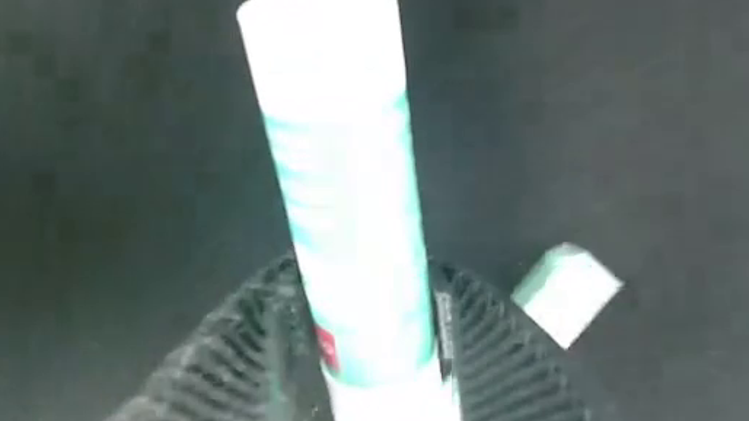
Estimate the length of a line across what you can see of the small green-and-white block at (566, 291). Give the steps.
Real span ≈ 2.4 cm
Opposite edges: (535, 263), (595, 317)
Span in pixels = √((595 - 535)² + (317 - 263)²) = 81 px
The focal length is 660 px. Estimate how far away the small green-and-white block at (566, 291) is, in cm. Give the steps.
Distance from the camera = focal length · real span / span in pixels = 660 · 2.4 / 81 = 19.6 cm
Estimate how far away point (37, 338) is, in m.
0.18
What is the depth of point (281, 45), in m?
0.10
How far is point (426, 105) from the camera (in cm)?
18.5
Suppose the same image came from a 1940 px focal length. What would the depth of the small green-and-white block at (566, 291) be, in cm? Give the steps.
Distance from the camera = focal length · real span / span in pixels = 1940 · 2.4 / 81 = 57.5 cm
